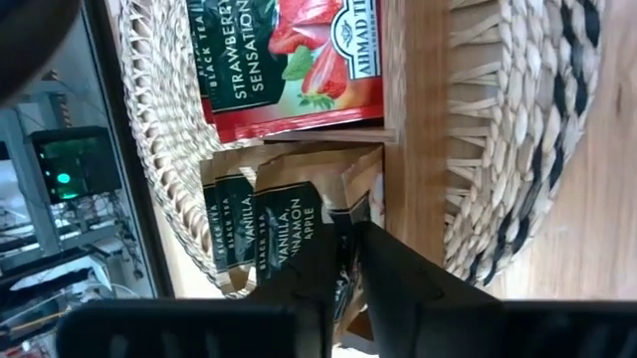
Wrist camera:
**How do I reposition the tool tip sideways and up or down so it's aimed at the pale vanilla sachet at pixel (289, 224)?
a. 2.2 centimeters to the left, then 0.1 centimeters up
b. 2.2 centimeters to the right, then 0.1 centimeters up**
a. 2.2 centimeters to the left, then 0.1 centimeters up

